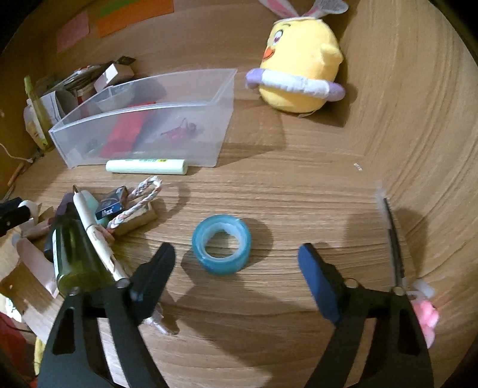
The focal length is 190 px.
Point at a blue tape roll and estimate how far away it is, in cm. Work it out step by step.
Location: (223, 223)
Edge pixels: (221, 214), (221, 274)
Apparent size = 274 - 214 = 60 px
Physical size ≈ 4.1 cm
Distance from the camera = focal length × physical size / apparent size = 190 × 4.1 / 60 = 13.0 cm
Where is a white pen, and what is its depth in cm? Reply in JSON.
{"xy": [87, 217], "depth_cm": 10.7}
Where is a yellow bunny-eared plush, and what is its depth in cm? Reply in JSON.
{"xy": [302, 46], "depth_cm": 17.2}
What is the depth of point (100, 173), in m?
0.192
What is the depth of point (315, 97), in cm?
19.6
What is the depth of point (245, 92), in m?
0.337
